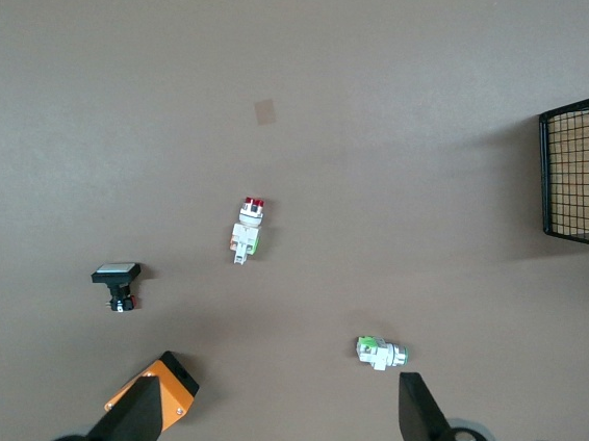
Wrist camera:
How much is the distance from pixel 325,235 to the red button located at 250,214? [centimetres] Leave out the unit. 10.4
Determine the distance from pixel 35,98 to pixel 450,385. [centimetres] Leave out the unit. 66.8
Judging from the image, how far is pixel 406,196 from pixel 493,264? [centimetres] Leave out the unit. 15.1
